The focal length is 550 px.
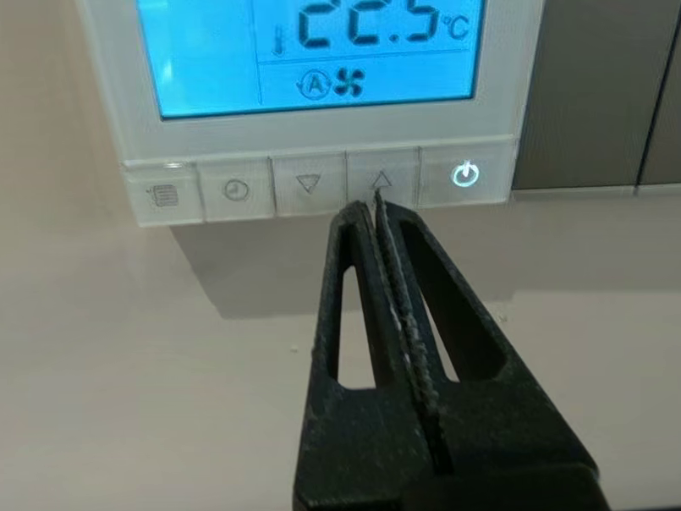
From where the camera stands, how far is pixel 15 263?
0.143 meters

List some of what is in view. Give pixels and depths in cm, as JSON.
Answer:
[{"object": "white-framed wall control panel", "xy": [311, 134], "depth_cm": 11.2}, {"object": "lit power key", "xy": [466, 174], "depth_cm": 12.0}, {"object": "up-arrow key", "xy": [382, 178], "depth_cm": 11.9}]

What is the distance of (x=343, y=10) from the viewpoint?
10.0 cm

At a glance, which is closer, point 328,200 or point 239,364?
point 328,200

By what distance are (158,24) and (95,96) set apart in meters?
0.033

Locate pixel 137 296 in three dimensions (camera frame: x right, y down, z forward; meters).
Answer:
(-0.058, 0.012, 0.152)

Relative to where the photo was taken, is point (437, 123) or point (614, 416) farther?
point (614, 416)

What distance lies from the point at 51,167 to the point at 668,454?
23.2cm

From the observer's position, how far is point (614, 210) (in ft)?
0.496

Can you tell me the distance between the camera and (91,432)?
0.596 feet

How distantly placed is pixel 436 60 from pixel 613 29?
35 mm

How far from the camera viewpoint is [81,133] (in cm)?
12.5

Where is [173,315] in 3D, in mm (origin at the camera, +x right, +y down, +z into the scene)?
(-49, 17, 156)

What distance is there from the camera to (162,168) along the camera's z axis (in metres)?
0.113

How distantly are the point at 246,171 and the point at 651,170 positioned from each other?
90 mm

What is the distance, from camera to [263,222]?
5.58 inches

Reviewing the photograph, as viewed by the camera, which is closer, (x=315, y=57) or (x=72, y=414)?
(x=315, y=57)

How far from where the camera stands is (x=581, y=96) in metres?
0.116
